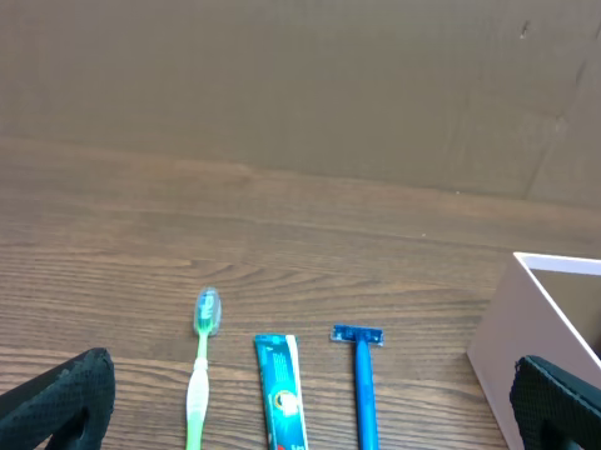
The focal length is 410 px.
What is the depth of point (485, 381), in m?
0.30
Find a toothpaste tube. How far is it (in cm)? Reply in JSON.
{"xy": [278, 351], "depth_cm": 29.9}
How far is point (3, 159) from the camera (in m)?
0.52
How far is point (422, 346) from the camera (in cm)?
33.8
